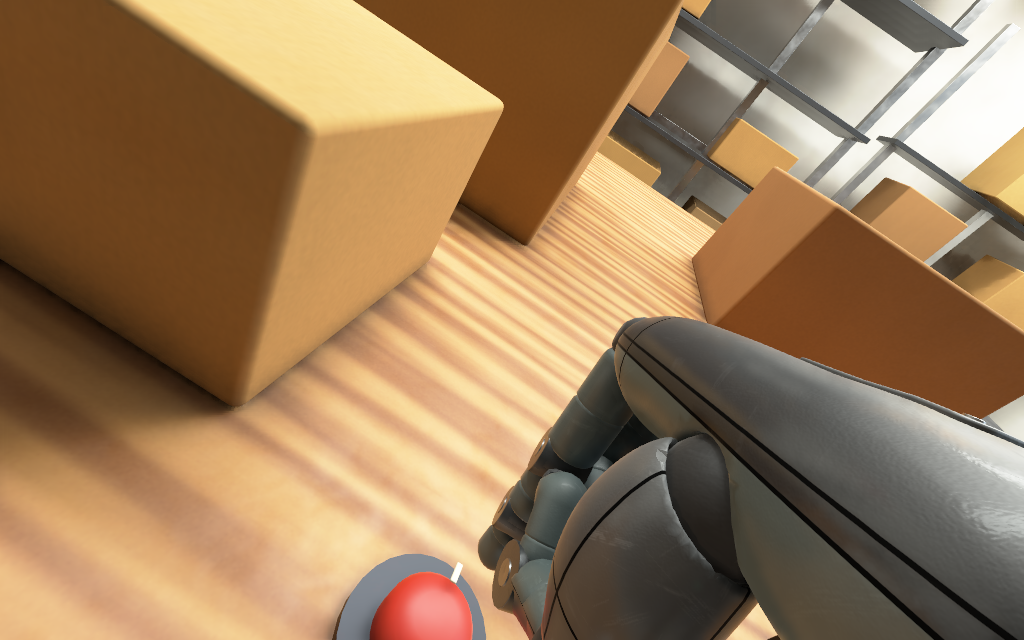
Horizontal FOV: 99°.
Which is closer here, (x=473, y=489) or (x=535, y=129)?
(x=473, y=489)

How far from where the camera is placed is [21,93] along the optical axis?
233mm

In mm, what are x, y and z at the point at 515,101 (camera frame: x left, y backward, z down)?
(-5, -671, -333)

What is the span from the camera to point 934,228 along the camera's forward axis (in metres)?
2.50

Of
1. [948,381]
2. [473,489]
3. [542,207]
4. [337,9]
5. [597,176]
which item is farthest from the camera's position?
[597,176]

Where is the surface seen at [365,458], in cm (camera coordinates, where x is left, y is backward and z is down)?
(11.2, -33.6, 10.6)

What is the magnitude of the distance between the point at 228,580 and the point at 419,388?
0.20 metres

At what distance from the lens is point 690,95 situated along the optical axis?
9.762ft

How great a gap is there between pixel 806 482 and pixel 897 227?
336.4cm

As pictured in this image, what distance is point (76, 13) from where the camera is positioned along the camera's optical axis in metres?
0.20

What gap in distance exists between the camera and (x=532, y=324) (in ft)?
1.97

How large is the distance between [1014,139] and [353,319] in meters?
3.74

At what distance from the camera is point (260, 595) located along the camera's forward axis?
24.5 cm

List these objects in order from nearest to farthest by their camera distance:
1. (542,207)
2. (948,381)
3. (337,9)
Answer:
1. (337,9)
2. (542,207)
3. (948,381)

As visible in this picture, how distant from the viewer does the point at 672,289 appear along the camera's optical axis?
102.1 centimetres

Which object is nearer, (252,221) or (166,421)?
(252,221)

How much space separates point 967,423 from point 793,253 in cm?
89.1

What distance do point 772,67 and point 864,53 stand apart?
0.75 meters

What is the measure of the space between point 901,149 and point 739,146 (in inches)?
35.81

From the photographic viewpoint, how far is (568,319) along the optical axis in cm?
66.2

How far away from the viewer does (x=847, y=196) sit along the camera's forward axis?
2.72 meters

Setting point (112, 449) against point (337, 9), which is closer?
point (112, 449)

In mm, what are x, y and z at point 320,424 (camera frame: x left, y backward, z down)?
(147, -338, 80)
